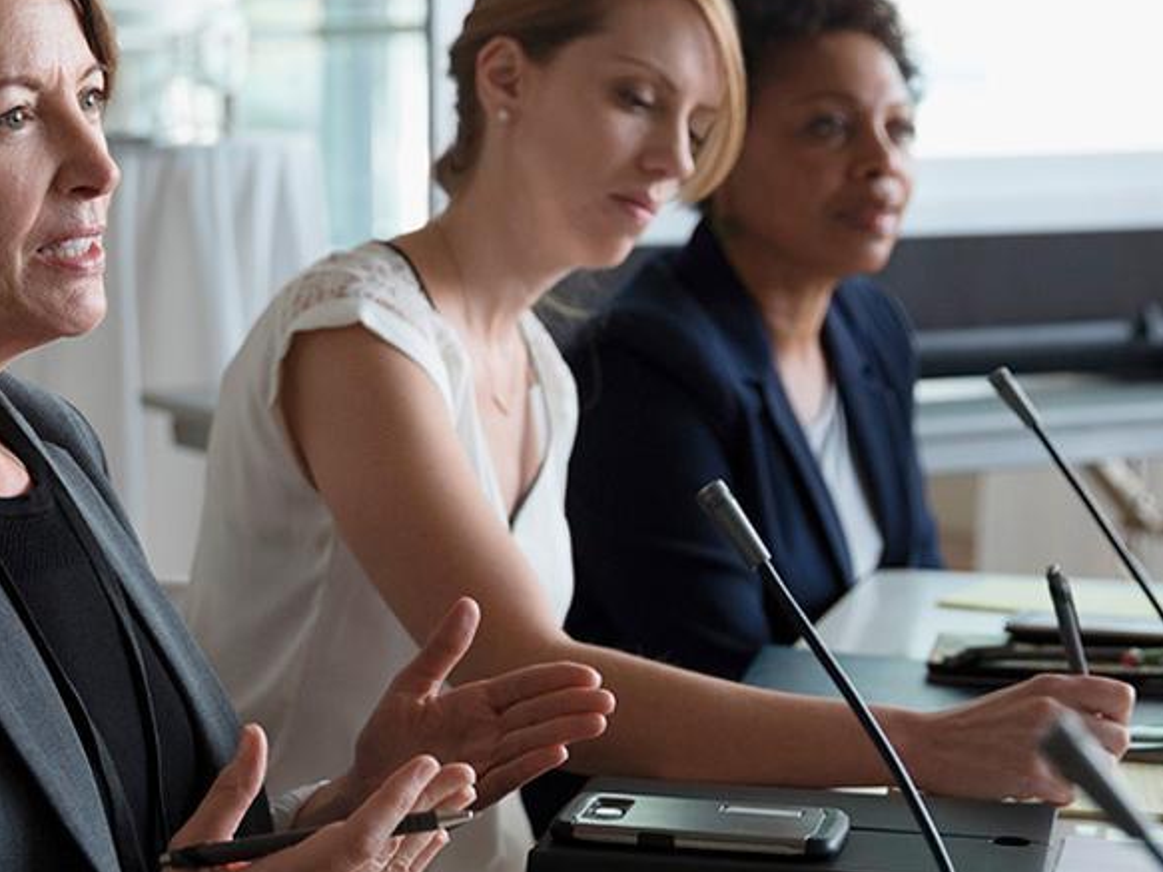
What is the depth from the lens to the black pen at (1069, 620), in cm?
194.6
